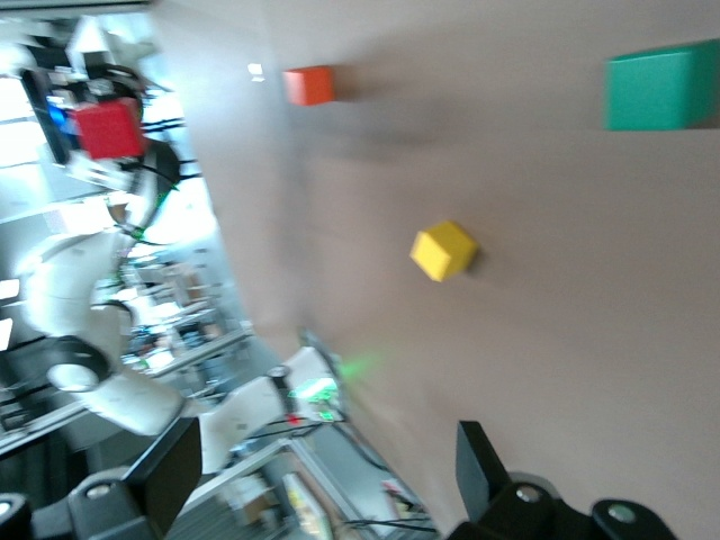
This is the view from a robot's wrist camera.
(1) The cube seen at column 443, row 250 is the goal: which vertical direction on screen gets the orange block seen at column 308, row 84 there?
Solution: down
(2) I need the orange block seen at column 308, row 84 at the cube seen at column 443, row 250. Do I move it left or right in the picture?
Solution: right
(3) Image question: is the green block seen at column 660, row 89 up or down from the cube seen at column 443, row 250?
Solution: up
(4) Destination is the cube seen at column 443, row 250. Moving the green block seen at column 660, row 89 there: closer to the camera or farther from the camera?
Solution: farther
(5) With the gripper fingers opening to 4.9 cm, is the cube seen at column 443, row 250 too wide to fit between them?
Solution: yep
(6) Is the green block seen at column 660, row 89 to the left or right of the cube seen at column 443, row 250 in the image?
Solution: right
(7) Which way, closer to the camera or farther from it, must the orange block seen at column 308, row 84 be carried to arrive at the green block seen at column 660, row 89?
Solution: closer
